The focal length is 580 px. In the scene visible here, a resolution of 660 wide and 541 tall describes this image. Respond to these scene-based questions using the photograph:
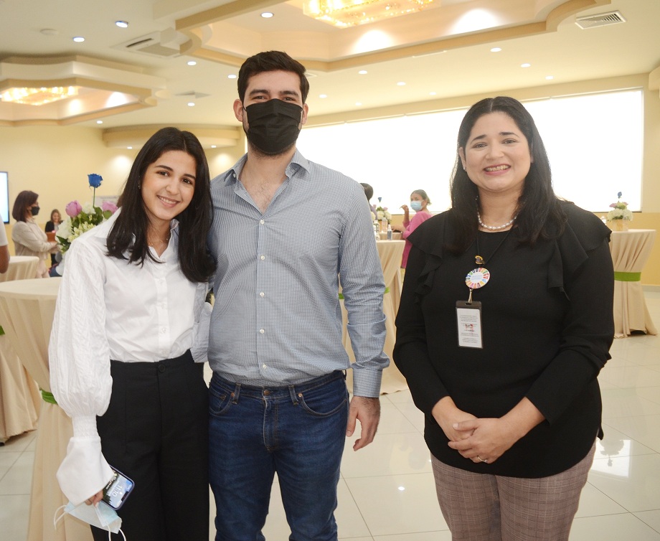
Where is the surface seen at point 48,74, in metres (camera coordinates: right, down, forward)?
(-4.30, -2.99, 8.82)

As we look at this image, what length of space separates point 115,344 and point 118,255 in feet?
0.78

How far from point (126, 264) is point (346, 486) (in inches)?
81.0

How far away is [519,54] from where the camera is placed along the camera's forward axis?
873 cm

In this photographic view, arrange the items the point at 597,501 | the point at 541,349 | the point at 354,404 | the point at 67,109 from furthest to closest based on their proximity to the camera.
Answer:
the point at 67,109, the point at 597,501, the point at 354,404, the point at 541,349

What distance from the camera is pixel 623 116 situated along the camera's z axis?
10688mm

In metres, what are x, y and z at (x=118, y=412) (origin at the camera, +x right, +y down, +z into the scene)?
(-0.56, 0.38, 1.54)

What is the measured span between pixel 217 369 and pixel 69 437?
2.69ft

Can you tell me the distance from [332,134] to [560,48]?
255 inches

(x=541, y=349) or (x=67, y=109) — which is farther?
(x=67, y=109)

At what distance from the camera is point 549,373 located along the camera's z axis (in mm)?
1398

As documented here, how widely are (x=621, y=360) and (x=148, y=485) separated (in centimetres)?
514

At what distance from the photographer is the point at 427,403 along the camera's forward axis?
5.00 ft

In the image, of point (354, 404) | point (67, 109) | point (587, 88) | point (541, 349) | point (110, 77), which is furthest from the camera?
point (67, 109)

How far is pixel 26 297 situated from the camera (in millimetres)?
2068

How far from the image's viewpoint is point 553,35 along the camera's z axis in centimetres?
784

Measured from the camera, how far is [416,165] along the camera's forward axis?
13.1m

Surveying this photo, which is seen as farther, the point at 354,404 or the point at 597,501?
the point at 597,501

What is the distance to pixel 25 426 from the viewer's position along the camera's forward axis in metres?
3.84

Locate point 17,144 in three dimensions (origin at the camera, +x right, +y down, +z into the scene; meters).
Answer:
(-7.30, -2.94, 13.50)

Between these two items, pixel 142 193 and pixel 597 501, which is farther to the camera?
pixel 597 501

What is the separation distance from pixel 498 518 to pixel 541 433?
321 mm

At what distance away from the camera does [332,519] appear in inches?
71.0
